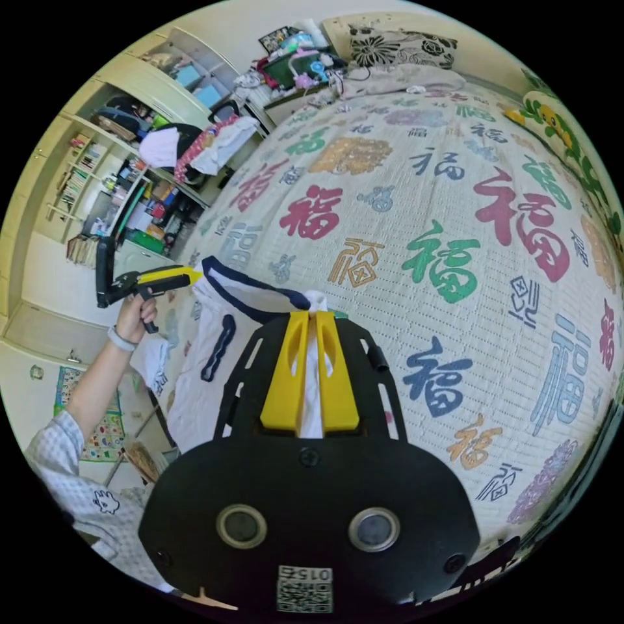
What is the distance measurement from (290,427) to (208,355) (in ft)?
1.34

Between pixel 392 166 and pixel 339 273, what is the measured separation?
0.885 ft

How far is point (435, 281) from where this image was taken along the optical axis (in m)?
0.21

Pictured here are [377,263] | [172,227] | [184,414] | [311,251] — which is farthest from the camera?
[172,227]

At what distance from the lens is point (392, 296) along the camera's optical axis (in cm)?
23.5

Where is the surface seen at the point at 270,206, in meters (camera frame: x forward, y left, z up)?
(0.407, 0.107, 0.279)

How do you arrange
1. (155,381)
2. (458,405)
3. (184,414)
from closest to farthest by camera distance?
(458,405) < (184,414) < (155,381)

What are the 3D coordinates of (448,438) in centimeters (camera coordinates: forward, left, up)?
(16.1, -17.1, -15.4)

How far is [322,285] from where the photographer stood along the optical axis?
0.29 meters

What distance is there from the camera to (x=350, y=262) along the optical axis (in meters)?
0.28

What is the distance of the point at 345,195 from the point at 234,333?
0.36 metres

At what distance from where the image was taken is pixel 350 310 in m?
0.26

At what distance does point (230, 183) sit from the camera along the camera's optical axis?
2.022 ft

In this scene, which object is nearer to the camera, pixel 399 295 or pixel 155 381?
pixel 399 295

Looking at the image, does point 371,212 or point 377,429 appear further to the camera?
point 371,212

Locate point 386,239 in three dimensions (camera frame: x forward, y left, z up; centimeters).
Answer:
(25.7, -11.5, 12.1)

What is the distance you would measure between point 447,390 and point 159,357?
0.77 metres

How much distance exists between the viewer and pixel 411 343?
211mm

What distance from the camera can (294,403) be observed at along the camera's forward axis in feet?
0.21

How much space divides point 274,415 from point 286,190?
1.618 ft

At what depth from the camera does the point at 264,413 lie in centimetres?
6.1

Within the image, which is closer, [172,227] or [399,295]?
[399,295]

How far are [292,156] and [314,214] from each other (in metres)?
0.33
